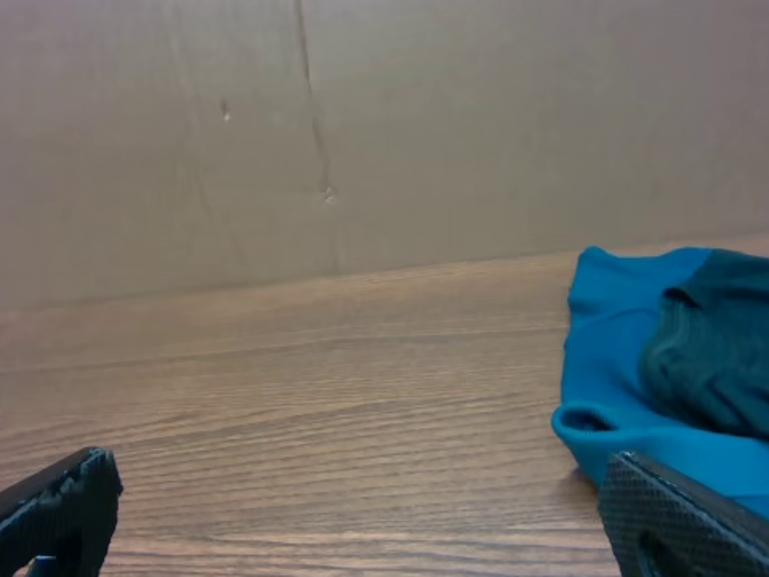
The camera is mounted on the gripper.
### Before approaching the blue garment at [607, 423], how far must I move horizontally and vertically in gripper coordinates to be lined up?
right 14.4 centimetres; down 12.6 centimetres

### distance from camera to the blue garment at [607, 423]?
~30.1 centimetres

